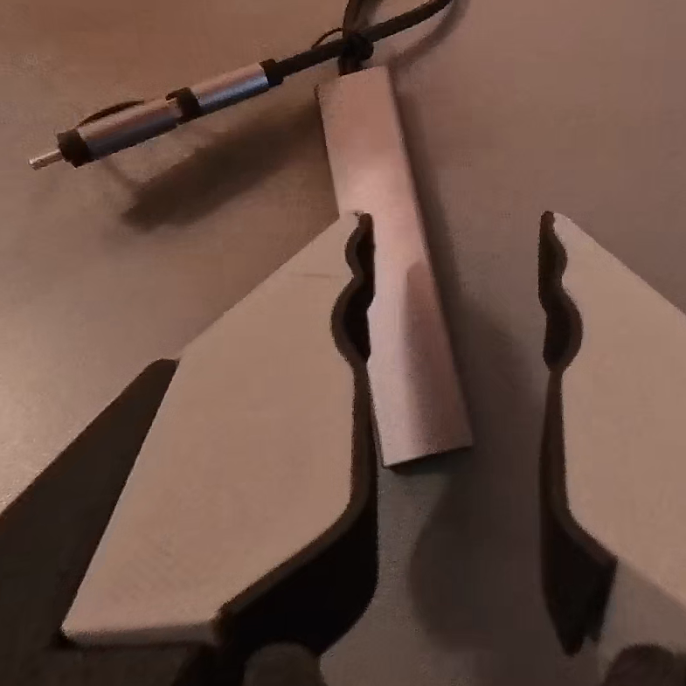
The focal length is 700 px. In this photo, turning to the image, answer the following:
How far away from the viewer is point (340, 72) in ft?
0.637

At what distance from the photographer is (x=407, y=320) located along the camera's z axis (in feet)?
0.555

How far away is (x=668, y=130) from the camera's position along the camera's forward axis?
186 millimetres

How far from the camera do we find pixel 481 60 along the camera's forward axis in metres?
0.198

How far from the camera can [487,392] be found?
16.9 centimetres

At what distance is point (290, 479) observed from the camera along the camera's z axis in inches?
3.16

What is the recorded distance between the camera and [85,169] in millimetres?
198

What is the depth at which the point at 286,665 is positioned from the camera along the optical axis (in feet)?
0.207

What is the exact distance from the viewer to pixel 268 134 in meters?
0.196
